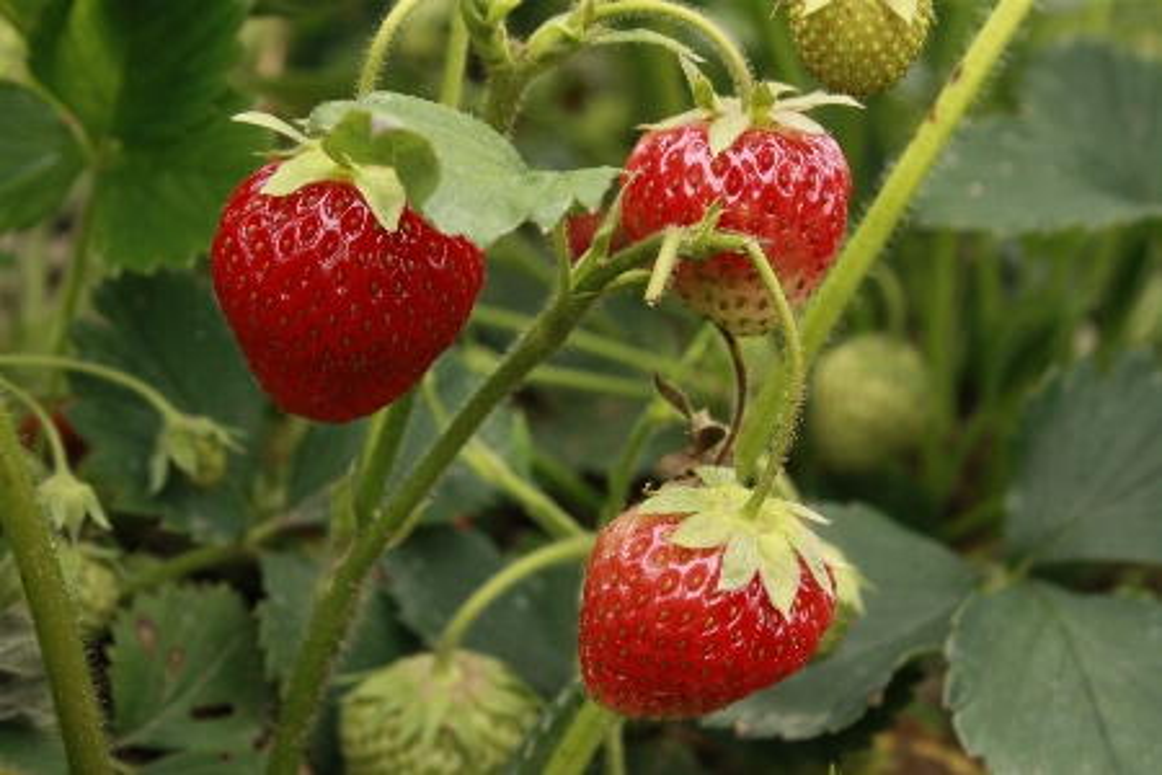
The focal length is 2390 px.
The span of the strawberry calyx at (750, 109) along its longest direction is 2.8 centimeters.
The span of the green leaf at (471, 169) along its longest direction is 3.3 centimeters.
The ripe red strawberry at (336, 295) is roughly 3.1 centimeters across.
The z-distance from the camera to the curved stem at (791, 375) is 28.7 centimeters.
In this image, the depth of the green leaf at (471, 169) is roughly 27.1 centimeters.
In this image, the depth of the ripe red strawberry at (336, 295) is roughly 29.3 centimeters.
